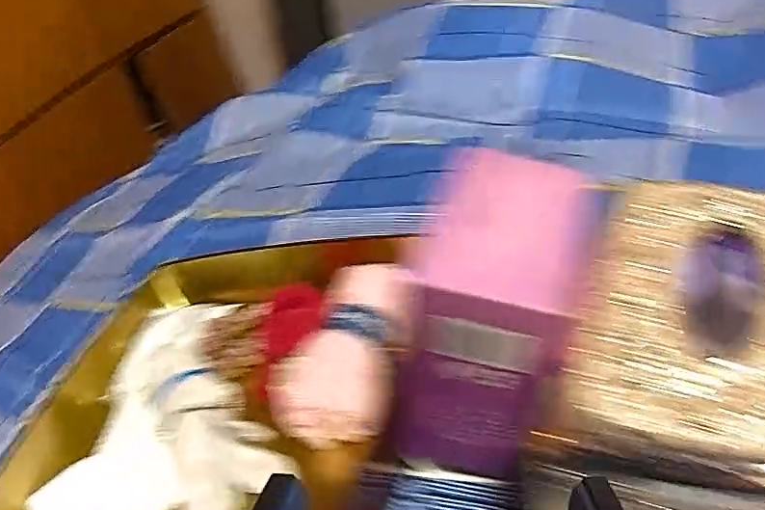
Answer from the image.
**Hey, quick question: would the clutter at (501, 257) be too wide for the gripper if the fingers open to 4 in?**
No.

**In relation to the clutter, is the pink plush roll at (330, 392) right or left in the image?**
left

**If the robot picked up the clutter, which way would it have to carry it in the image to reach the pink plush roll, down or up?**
down

